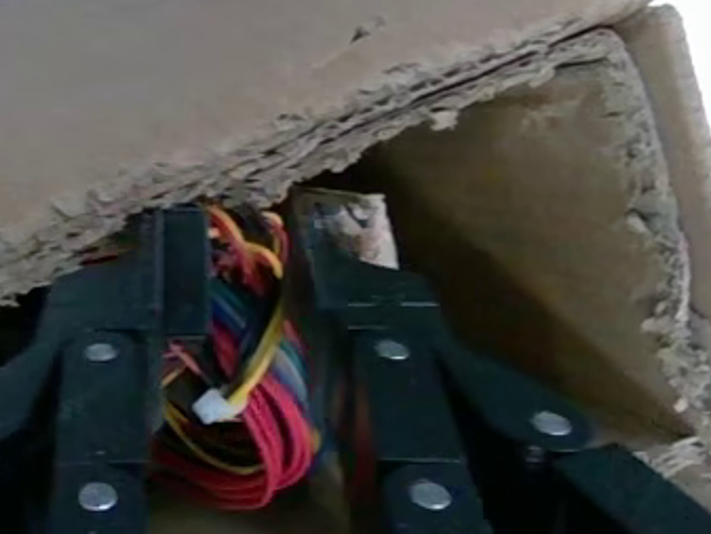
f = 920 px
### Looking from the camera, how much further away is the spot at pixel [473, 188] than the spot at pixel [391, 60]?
Looks like 97 millimetres.

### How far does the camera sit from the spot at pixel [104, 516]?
Depth: 82 millimetres.

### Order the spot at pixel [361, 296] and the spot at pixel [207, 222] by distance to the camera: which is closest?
The spot at pixel [361, 296] is nearer the lens.

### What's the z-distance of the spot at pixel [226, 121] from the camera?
I'd estimate 158 millimetres.

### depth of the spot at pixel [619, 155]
I'd say 209 millimetres.

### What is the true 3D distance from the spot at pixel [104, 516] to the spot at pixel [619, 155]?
My estimate is 156 millimetres.

